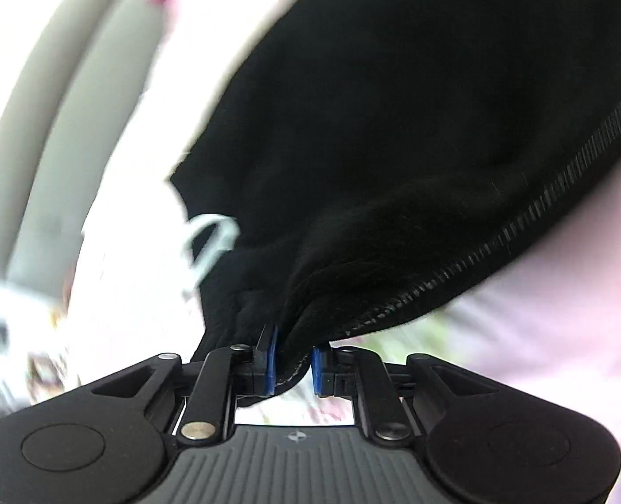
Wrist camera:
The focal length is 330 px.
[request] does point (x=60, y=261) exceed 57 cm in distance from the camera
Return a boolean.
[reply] true
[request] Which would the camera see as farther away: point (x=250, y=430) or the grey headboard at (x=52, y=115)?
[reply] the grey headboard at (x=52, y=115)
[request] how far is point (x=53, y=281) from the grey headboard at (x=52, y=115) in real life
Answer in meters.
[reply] 0.631 m
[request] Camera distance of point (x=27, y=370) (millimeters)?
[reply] 1126 mm
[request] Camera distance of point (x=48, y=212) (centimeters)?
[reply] 91.7 cm
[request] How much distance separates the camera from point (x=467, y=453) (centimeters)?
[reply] 4.9 cm
